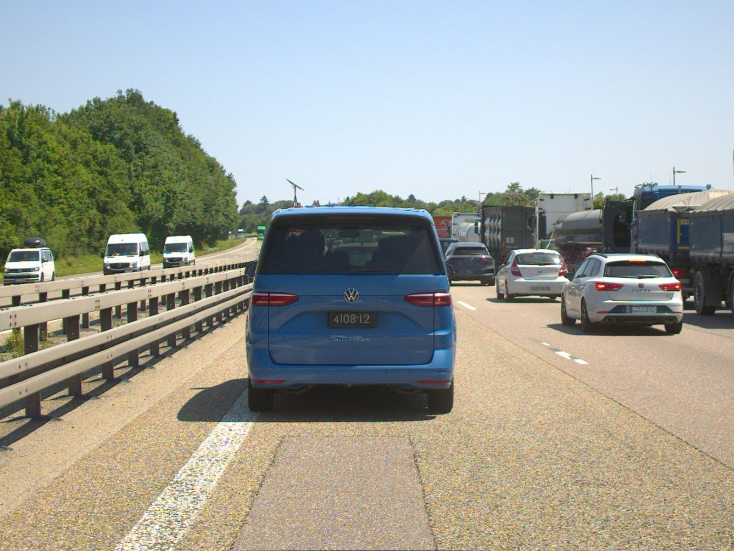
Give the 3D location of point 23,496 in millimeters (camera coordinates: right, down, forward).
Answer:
(-2081, 1327, 9513)

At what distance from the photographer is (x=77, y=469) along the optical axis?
35.1ft

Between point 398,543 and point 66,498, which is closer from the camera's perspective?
point 398,543

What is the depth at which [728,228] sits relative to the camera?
34259mm

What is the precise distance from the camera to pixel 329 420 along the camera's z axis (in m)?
13.8

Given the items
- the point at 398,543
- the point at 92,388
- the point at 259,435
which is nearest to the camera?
the point at 398,543

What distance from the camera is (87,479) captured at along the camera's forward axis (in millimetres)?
10186

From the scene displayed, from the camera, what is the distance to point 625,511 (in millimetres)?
9146

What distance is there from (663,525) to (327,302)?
5.18 m

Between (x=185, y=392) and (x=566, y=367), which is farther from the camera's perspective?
(x=566, y=367)

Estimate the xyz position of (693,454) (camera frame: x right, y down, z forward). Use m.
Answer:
(2.40, 1.31, 11.57)

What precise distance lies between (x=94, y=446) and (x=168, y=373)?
22.7 feet

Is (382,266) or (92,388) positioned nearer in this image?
(382,266)

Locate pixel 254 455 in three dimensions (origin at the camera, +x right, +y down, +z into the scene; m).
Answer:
(-0.82, 1.30, 11.46)

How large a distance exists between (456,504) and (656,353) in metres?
13.6

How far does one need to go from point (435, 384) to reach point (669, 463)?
8.80 feet

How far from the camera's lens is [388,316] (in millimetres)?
13442

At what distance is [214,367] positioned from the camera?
19.6 metres

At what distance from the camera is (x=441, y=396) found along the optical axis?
14183 mm

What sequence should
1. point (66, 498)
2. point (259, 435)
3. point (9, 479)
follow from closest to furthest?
point (66, 498) → point (9, 479) → point (259, 435)

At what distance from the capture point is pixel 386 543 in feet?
26.2

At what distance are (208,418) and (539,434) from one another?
2947 millimetres

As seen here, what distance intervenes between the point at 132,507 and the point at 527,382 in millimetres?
9155
